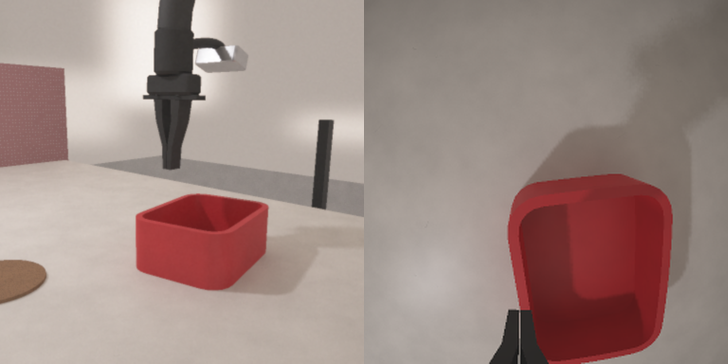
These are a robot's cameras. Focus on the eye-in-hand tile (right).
The camera sees the bin near (592, 264) at a depth of 249 millimetres.
The straight-line distance between the bin near (592, 264) and pixel (553, 159) is 106 millimetres.
In camera coordinates, pixel (575, 250) has a depth of 245 millimetres.
The z-distance from the camera to pixel (649, 92) is 233 millimetres.
The estimated depth of pixel (374, 263) from the camera is 235 millimetres.
The straight-line distance between pixel (374, 263) and pixel (642, 211) is 270 millimetres.
